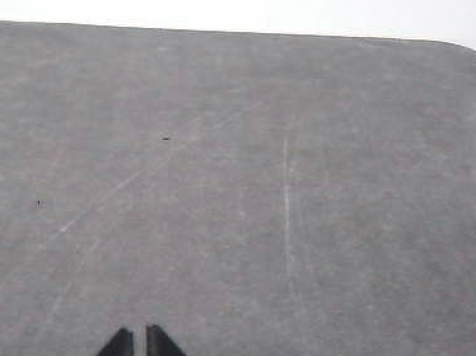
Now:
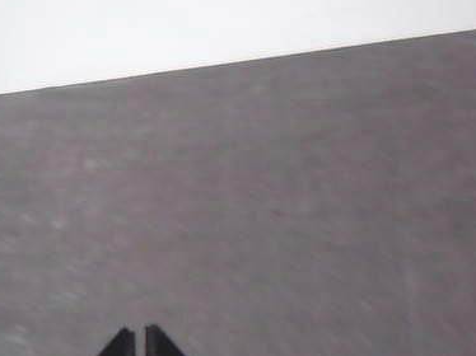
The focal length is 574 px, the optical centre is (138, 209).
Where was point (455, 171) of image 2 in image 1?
[337, 127]
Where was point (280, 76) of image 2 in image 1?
[185, 44]
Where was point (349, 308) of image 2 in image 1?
[226, 214]
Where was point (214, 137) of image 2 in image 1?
[113, 77]
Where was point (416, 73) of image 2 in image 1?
[310, 58]
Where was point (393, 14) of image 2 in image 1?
[295, 8]
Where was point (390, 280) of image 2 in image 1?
[268, 197]
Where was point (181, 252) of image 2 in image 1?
[62, 157]
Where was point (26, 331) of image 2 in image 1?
out of view
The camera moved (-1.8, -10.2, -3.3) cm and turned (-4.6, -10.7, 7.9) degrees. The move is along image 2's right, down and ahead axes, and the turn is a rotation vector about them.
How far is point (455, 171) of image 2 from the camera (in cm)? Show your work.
Match in image 1: (337, 127)
Lens distortion: small
With the camera's turn undone = (337, 127) rotated by (4.6, 10.7, -7.9) degrees = (453, 32)
Disparity in y = 32 - 171 = -139 px
Pixels from centre = 32 - 209 = -177 px
Depth = (focal length · move down - pixels from centre · move ahead) / disparity = (574 · (-10.2) - (-177) · (-3.3)) / (-139) = (-5854.8 - 584.1) / (-139) = -6438.9 / (-139) = 46.3 cm
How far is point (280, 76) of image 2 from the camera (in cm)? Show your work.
Match in image 1: (185, 44)
Lens distortion: small
With the camera's turn undone = (185, 44) rotated by (4.6, 10.7, -7.9) degrees = (270, -26)
Disparity in y = -26 - 76 = -102 px
Pixels from centre = -26 - 209 = -235 px
Depth = (focal length · move down - pixels from centre · move ahead) / disparity = (574 · (-10.2) - (-235) · (-3.3)) / (-102) = (-5854.8 - 775.5) / (-102) = -6630.3 / (-102) = 65.0 cm
